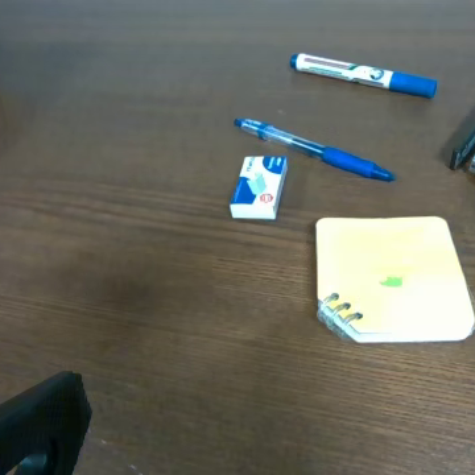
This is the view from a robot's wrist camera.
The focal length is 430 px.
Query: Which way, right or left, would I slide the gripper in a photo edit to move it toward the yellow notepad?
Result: Right.
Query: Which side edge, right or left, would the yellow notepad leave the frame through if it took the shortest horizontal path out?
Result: Right.
